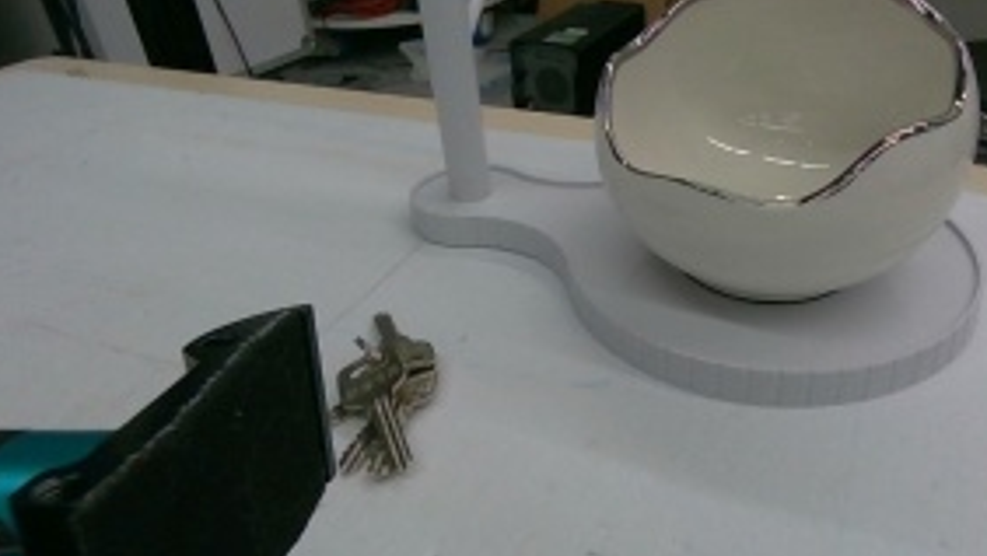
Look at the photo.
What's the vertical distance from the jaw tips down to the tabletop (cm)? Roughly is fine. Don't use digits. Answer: eleven centimetres
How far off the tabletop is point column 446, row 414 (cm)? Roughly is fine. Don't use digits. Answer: zero centimetres
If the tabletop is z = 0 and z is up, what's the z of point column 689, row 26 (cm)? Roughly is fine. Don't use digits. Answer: ten centimetres
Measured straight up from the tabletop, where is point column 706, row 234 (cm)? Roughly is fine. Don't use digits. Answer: six centimetres
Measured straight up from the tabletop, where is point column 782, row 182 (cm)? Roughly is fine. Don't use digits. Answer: three centimetres
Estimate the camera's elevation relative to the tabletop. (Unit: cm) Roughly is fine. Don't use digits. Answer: eighteen centimetres
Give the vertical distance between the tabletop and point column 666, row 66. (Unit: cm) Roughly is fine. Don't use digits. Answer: eight centimetres
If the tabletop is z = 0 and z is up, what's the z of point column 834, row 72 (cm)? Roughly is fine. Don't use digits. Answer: eight centimetres
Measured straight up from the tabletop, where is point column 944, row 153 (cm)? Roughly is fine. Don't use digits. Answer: eight centimetres
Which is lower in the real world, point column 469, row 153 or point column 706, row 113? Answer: point column 469, row 153
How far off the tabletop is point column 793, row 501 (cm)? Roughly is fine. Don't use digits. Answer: zero centimetres
